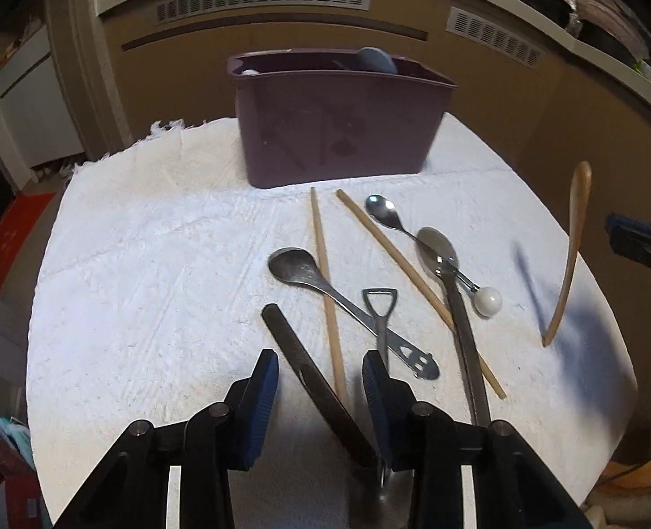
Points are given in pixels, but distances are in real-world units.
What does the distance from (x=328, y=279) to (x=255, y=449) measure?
0.13 meters

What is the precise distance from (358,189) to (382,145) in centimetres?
4.7

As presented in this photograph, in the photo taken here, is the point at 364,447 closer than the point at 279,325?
Yes

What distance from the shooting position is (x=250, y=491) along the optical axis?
0.344 ft

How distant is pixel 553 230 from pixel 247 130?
1.159ft

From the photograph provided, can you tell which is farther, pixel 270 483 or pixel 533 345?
pixel 533 345

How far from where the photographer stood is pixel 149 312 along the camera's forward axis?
15.8cm

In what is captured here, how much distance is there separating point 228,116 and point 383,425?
35.53 inches

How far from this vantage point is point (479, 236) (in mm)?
226

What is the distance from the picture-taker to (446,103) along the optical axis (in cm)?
19.9

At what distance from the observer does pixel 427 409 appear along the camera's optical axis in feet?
0.26

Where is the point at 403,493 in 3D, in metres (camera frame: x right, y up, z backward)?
(0.043, -0.123, -0.107)

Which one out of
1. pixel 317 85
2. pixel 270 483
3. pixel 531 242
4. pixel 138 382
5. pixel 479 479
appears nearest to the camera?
pixel 479 479

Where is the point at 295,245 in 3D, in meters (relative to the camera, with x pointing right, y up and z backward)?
(-0.021, 0.014, -0.198)

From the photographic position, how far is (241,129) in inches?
7.33

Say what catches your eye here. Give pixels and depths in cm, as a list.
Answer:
- purple utensil bin [336, 116]: 19.0 cm
- white cloth [153, 268]: 17.7 cm
- shovel-shaped spoon [381, 340]: 16.2 cm
- black handle [314, 380]: 14.4 cm

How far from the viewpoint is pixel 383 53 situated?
0.506 ft

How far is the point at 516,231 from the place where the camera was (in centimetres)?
24.0
